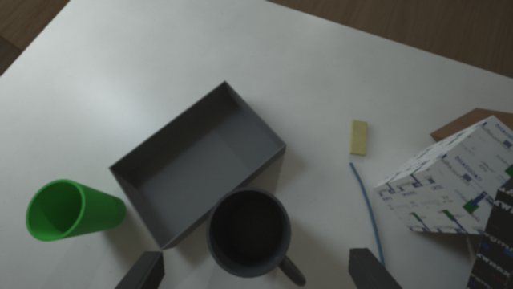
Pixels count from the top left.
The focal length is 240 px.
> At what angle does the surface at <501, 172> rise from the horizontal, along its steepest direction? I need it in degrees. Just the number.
0
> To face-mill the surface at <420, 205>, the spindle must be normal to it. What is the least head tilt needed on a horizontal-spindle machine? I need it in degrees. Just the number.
0
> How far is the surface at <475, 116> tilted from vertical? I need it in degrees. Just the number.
42
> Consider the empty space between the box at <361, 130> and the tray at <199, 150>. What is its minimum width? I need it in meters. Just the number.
0.09
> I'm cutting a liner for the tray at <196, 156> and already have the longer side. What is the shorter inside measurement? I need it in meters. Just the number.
0.13
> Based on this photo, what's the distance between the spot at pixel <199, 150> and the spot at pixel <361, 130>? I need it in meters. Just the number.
0.24
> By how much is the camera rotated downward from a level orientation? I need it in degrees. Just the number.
71
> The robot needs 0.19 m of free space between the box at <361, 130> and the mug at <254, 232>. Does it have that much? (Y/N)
N
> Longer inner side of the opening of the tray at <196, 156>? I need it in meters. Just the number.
0.20
